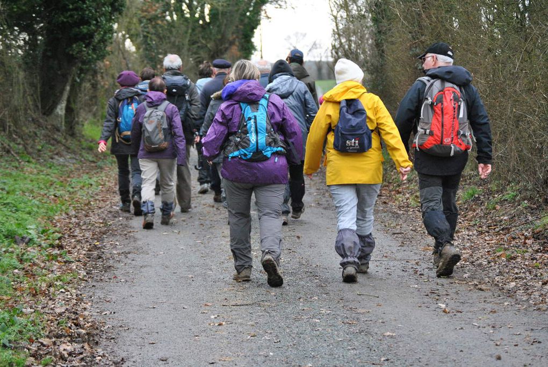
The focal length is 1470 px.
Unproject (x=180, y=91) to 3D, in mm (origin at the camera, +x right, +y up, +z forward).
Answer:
(-1492, 1479, 23453)

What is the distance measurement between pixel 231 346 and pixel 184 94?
1350cm

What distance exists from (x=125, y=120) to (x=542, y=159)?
7.37 m

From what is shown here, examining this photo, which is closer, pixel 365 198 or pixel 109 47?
pixel 365 198

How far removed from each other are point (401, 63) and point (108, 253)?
1248 cm

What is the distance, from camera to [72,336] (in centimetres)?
1083

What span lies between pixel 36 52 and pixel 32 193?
48.6 feet

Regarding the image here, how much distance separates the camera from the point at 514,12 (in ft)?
60.4

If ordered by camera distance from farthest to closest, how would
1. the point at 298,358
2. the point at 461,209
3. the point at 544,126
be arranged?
the point at 461,209 > the point at 544,126 > the point at 298,358

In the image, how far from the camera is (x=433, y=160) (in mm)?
13766

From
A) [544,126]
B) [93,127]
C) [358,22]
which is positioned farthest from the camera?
[93,127]

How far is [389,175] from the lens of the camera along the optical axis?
30.4 meters

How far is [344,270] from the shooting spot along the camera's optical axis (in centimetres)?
1366

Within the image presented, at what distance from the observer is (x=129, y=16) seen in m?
56.9

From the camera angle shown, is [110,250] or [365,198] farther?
[110,250]

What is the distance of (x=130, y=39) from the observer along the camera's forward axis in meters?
65.7

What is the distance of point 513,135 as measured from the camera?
749 inches

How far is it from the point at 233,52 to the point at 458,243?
203ft

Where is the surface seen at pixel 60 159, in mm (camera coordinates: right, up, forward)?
(-5238, 580, 35937)

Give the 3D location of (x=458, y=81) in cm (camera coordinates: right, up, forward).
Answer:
(169, 93, 1349)

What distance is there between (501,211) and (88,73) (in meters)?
29.9

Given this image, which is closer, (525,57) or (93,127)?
(525,57)

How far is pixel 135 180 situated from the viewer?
23.1m
